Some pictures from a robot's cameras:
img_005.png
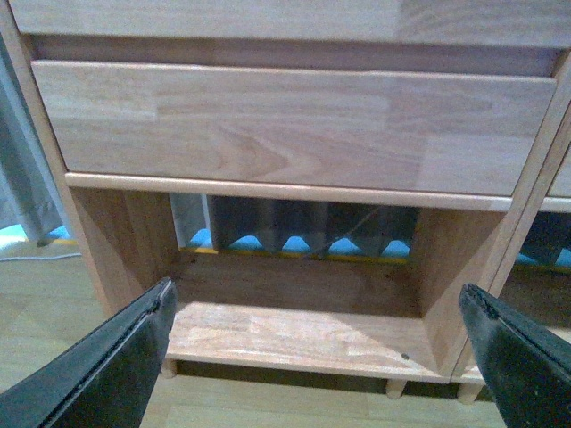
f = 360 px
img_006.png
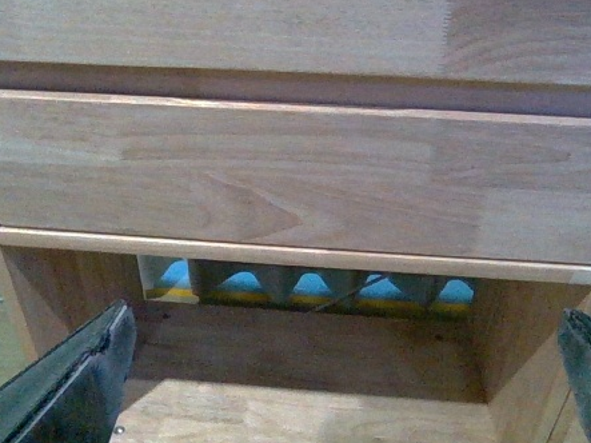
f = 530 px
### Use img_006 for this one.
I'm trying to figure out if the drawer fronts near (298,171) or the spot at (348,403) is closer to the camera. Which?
drawer fronts near (298,171)

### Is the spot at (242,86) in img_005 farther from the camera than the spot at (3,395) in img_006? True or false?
True.

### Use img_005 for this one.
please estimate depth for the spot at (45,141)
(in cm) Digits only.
43.1

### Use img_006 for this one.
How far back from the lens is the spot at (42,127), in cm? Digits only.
43.1

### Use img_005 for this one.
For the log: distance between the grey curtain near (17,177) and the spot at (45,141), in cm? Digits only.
67.9

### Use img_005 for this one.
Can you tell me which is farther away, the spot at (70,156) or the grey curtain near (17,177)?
grey curtain near (17,177)

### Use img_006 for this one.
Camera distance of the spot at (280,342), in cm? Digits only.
85.7

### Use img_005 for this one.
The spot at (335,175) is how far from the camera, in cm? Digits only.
41.6

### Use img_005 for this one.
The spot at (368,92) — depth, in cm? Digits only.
36.0

